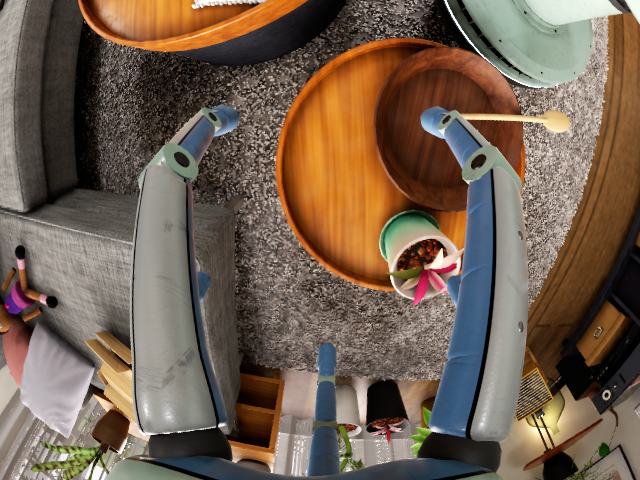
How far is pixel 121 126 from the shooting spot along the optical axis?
2.231 feet

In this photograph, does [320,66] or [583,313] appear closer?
[320,66]

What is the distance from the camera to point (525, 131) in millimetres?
651

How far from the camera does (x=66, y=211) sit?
480mm

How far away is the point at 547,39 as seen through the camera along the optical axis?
32.4cm

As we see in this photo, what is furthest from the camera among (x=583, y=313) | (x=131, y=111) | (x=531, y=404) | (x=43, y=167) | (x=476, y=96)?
(x=583, y=313)

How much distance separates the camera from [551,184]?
717 mm

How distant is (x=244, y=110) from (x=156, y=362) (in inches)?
29.95

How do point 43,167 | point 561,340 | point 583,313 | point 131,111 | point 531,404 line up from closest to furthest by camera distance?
1. point 43,167
2. point 131,111
3. point 531,404
4. point 583,313
5. point 561,340

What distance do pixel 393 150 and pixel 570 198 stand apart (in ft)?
2.918

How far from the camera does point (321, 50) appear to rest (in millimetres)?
597

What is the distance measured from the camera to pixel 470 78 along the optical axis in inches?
14.02

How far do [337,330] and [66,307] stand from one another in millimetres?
943

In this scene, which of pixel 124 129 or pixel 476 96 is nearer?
pixel 476 96

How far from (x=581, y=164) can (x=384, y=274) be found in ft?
3.041

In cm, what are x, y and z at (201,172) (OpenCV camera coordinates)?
(-35.7, -20.3, 75.4)

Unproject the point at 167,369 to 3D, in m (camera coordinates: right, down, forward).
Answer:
(-0.024, 0.020, 0.035)

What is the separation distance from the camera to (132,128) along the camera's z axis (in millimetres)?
685

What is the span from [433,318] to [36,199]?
1384 mm

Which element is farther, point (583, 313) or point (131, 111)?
point (583, 313)

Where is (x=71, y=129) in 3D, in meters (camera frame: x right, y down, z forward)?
(-0.751, -0.334, 0.534)

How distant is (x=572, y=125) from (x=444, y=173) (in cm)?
75.7

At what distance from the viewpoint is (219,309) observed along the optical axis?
0.581 metres
